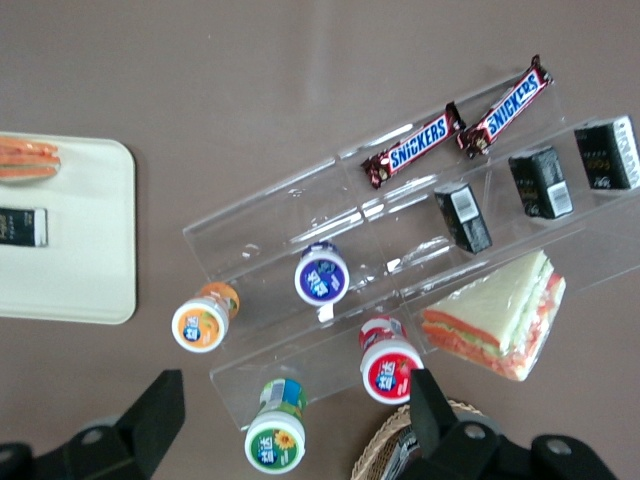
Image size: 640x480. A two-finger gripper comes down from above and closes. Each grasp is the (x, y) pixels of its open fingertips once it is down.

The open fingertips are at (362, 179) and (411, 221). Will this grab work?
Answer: No

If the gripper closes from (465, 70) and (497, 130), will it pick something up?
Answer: No

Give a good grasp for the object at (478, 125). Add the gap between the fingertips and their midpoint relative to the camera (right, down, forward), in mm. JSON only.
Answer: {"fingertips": [[440, 103], [470, 163]], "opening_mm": 90, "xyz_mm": [174, -142, 512]}

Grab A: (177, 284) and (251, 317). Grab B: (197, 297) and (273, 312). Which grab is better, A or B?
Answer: A

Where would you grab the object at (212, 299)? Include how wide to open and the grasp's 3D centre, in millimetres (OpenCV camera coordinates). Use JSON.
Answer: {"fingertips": [[180, 294], [233, 339]], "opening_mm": 76, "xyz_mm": [-129, 85, 425]}

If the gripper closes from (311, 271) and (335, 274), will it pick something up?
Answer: No

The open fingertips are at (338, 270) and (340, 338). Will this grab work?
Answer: No

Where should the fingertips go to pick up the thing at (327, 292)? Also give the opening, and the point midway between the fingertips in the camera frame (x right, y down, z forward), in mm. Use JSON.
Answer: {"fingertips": [[288, 270], [357, 275]], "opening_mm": 74, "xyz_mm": [-1, 35, 418]}

